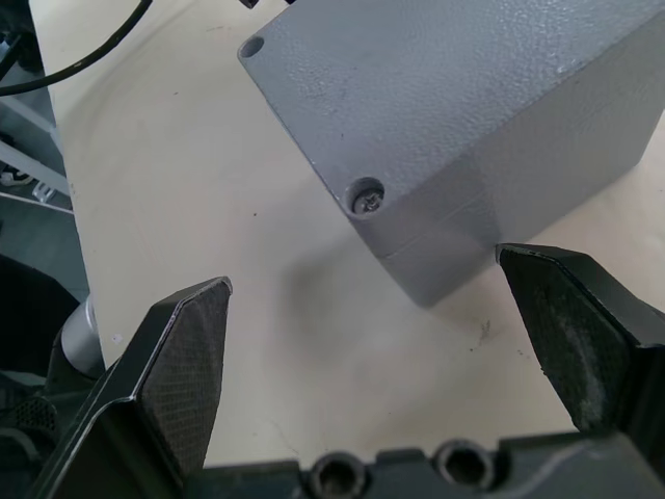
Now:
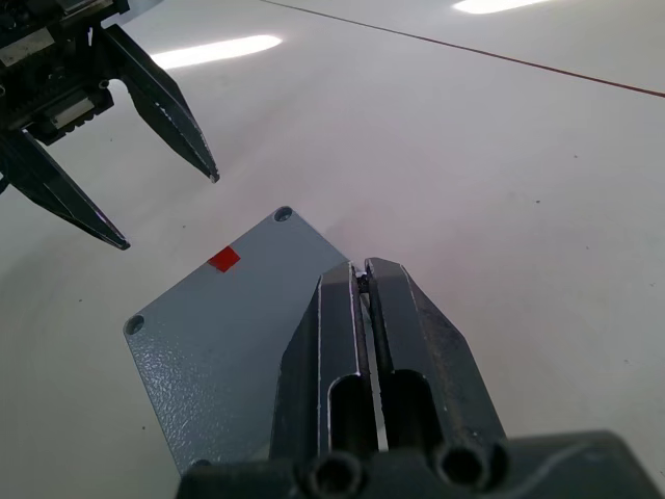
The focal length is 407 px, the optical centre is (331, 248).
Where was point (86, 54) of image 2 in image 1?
out of view
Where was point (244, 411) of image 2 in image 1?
[486, 144]
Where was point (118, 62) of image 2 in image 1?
out of view
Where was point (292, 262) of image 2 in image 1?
out of view
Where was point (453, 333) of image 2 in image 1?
on the gripper
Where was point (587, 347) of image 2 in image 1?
out of view
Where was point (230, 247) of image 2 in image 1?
out of view
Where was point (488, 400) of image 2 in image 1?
on the gripper
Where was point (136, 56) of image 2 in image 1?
out of view
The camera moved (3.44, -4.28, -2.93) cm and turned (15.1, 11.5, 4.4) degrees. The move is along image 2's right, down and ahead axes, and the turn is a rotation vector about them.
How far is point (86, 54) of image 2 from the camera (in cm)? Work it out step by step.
Match in image 1: out of view, so can't triangulate
Depth by eye ≈ 17.0 cm
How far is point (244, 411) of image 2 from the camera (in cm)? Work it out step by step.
Match in image 1: (486, 144)
Lens distortion: small
Without the rotation = (486, 144) rotated by (-15.1, -11.5, -4.4) degrees = (391, 249)
Parallax in y = 249 − 411 = -162 px
Pixels from centre = 249 − 248 = 1 px
Depth = (focal length × move down − pixels from centre × move ahead) / parallax = (407 × (-4.28) − 1 × (-2.93)) / (-162) = (-1741.96 − (-2.93)) / (-162) = -1739.03 / (-162) = 10.7 cm
